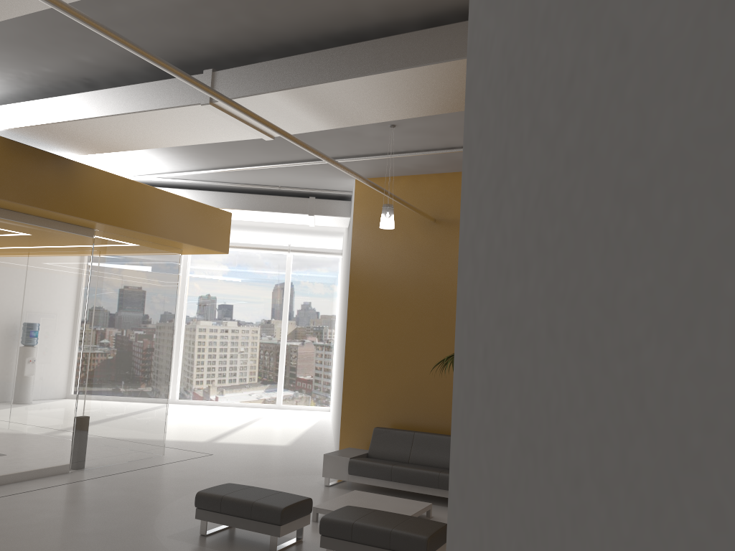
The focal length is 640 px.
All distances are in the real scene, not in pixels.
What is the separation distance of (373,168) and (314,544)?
5.35 m

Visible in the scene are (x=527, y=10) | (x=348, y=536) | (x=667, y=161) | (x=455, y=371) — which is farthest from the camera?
(x=348, y=536)

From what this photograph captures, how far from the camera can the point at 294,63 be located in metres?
5.40

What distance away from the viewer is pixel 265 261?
17.9 m

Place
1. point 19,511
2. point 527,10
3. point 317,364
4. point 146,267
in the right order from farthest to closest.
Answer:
point 317,364, point 146,267, point 19,511, point 527,10

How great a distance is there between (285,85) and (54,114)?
288 cm

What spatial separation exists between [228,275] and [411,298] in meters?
9.53

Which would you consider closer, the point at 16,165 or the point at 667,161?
the point at 667,161

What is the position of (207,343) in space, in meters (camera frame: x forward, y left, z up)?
(17.54, 4.42, -1.87)

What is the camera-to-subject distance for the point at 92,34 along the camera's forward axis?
18.4ft

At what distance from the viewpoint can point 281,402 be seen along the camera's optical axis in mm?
17517

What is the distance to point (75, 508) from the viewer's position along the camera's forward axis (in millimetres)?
6813

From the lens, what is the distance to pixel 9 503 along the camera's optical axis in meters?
6.87

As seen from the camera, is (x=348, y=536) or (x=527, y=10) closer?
(x=527, y=10)

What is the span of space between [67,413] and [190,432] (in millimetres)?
4303

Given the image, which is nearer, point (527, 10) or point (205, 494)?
point (527, 10)

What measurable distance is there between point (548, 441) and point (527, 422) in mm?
107

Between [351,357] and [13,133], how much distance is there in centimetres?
535

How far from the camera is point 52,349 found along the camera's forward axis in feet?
27.0

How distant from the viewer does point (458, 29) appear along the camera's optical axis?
15.6 ft

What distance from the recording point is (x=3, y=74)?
21.8ft

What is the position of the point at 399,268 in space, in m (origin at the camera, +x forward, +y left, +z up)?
(9.54, -0.48, 0.10)

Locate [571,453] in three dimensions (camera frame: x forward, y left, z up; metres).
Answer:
(0.92, -0.30, -0.26)
